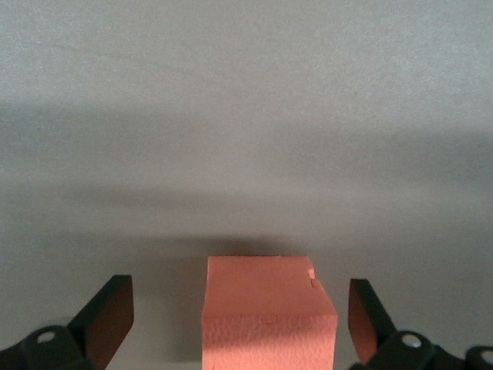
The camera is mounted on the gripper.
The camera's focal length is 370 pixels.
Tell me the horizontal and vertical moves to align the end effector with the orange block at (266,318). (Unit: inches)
0.4 inches right and 0.1 inches down
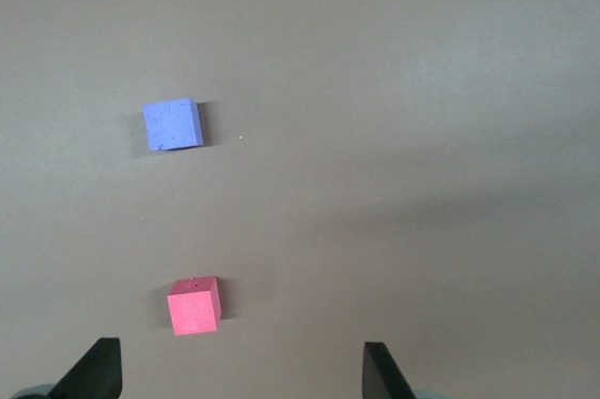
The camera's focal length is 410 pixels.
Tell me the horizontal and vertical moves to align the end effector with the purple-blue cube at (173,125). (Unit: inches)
4.4 inches left and 5.4 inches up
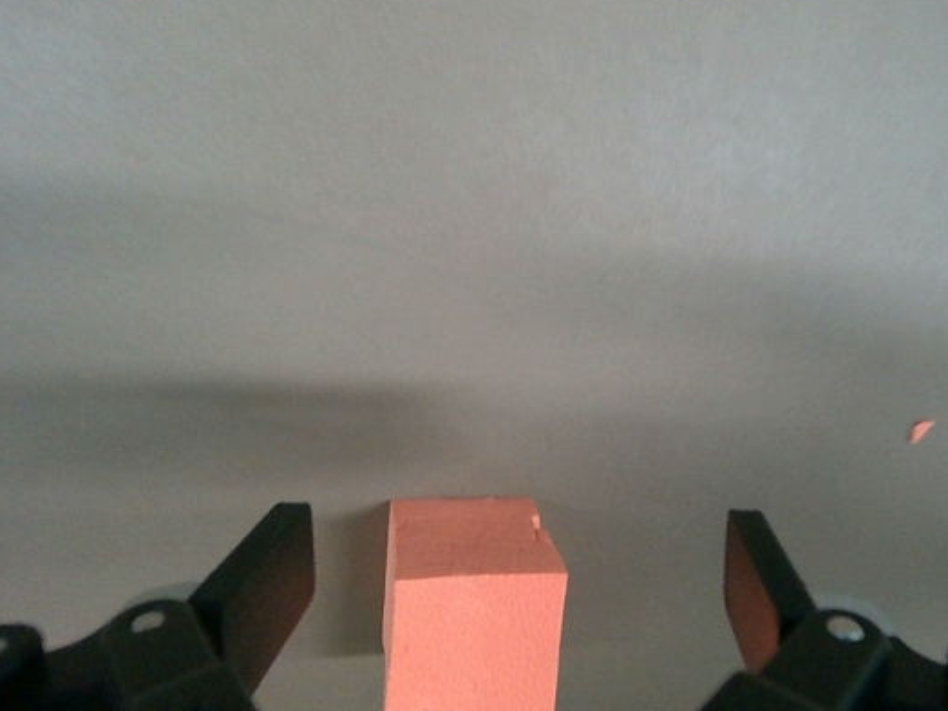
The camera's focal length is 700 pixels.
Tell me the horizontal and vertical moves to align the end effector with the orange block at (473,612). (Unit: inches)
0.8 inches left and 2.0 inches down
